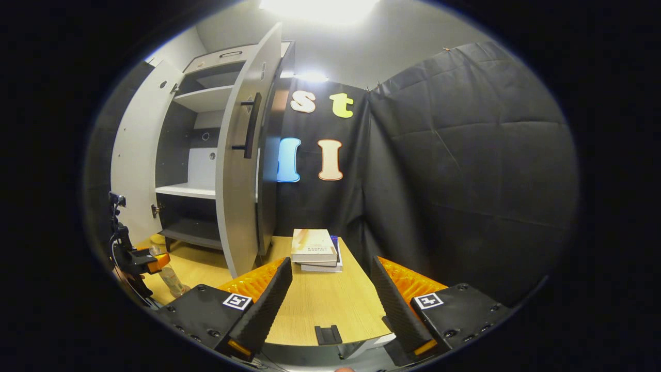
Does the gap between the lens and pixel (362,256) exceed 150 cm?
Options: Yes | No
No
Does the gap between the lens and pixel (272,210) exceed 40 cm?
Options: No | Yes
Yes
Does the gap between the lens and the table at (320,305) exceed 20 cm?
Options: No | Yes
Yes
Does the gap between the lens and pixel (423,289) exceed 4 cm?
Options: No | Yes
Yes
